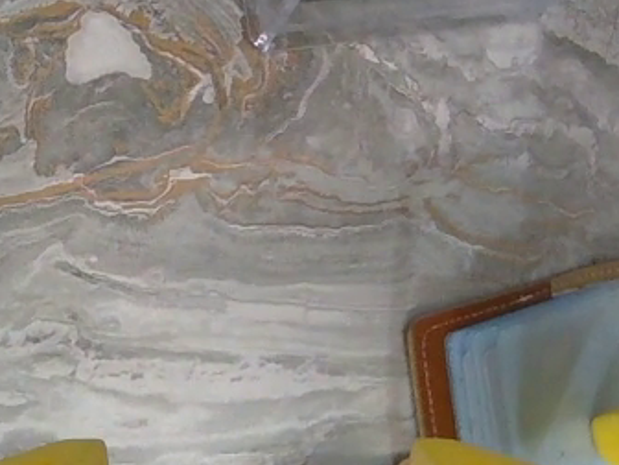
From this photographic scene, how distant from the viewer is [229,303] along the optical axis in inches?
7.70

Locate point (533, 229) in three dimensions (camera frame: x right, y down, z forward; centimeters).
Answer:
(7.4, -0.1, 24.7)

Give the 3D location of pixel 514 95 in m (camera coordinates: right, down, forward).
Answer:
(0.066, -0.045, 0.239)

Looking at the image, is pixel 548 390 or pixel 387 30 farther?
pixel 548 390

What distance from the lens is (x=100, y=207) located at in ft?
0.58

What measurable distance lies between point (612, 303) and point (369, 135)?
0.372ft

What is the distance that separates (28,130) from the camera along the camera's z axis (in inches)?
6.60

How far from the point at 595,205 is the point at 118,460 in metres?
0.18

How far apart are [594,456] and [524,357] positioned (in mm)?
48

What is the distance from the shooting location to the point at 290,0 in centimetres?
17.5

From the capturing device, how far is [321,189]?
20.7cm

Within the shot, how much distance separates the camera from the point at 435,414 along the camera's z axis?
0.23 m

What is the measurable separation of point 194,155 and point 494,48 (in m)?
0.11

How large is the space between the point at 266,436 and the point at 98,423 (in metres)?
0.05

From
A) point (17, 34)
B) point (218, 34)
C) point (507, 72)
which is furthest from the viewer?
point (507, 72)

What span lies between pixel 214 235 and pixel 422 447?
11.5 centimetres

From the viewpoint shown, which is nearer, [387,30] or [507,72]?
[387,30]

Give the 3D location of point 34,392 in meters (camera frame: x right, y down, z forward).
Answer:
(-0.067, 0.039, 0.172)

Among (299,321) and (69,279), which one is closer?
(69,279)

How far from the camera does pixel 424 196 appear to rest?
224 millimetres

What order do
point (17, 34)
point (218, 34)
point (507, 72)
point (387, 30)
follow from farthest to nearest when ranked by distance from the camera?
point (507, 72) → point (387, 30) → point (218, 34) → point (17, 34)

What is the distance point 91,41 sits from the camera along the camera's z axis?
0.17 m

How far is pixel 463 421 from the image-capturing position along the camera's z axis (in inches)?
8.86
